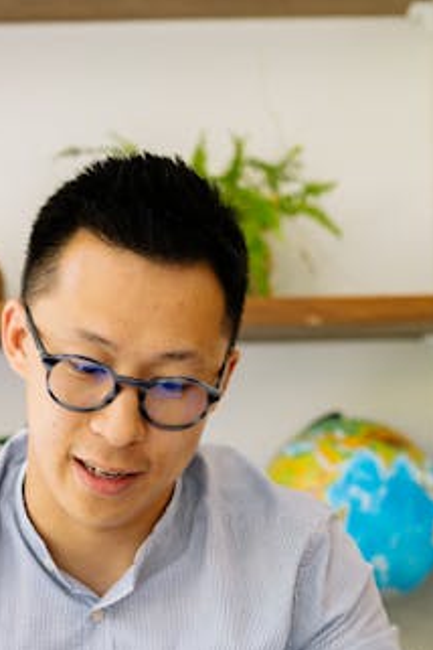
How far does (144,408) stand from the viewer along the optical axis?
4.71 ft

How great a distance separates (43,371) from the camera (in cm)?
146

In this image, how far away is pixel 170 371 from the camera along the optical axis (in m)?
1.44

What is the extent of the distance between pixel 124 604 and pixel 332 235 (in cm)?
164

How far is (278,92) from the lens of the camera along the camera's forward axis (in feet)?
10.3

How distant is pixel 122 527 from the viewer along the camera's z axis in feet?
5.22

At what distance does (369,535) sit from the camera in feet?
8.95

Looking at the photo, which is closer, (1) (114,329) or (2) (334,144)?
(1) (114,329)

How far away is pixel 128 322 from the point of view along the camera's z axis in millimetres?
1429

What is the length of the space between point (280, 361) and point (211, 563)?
1526 mm

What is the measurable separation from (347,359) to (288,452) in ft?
1.06

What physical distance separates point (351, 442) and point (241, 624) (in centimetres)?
126

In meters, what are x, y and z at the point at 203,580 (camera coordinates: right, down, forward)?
(-0.01, 0.25, 1.59)

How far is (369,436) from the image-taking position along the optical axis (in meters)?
2.82

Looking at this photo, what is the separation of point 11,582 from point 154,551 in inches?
5.6

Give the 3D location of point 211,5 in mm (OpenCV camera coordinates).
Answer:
(-11, -580, 3053)

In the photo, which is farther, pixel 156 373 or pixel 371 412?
pixel 371 412

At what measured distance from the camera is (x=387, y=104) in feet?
10.3

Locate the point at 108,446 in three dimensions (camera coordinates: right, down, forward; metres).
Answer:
(-0.09, 0.11, 1.44)

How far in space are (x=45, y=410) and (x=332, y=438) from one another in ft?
4.64

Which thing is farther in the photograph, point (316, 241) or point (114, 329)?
point (316, 241)
